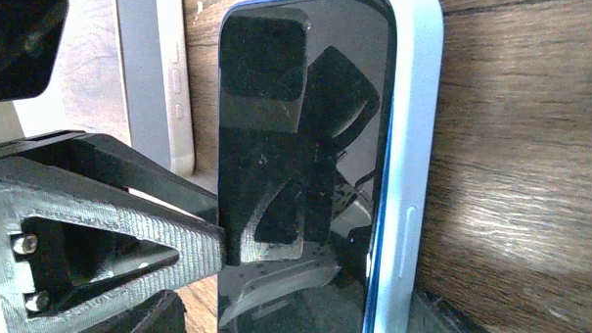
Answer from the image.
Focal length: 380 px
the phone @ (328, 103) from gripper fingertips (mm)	52
